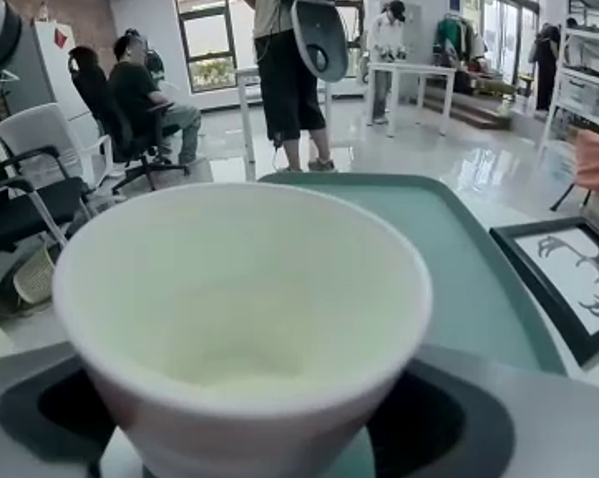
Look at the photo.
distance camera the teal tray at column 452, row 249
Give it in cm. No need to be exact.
23 cm from the camera.
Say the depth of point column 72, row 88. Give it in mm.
Estimated at 1282 mm.
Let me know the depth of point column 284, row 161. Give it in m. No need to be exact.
The camera is 2.10 m from point column 284, row 161.
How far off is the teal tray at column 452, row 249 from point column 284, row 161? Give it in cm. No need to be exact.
About 200 cm, straight-line.
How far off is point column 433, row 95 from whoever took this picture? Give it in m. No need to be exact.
Somewhere near 3.59 m.
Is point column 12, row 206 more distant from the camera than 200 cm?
No
